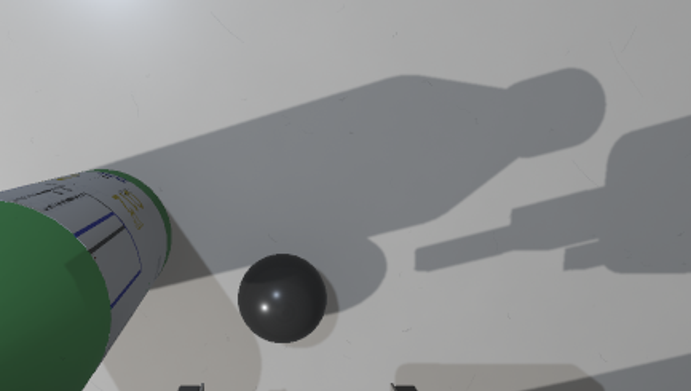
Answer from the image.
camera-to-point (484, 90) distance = 26.2 cm
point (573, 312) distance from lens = 28.4 cm
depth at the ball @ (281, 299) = 21.7 cm
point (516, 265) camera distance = 27.5 cm
